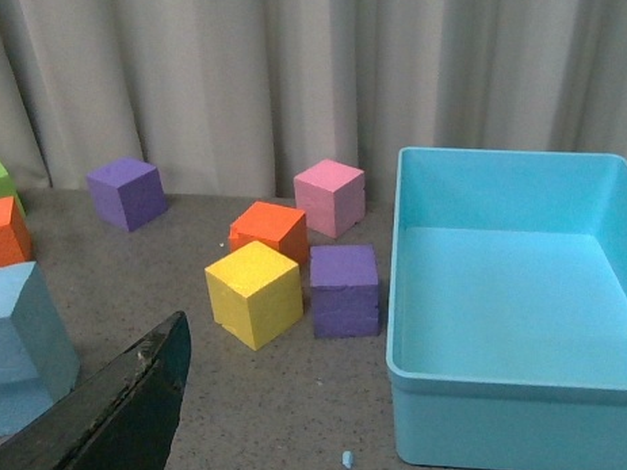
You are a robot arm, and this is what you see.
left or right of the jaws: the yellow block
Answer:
left
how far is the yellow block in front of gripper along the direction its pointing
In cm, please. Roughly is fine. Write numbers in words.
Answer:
twenty-eight centimetres
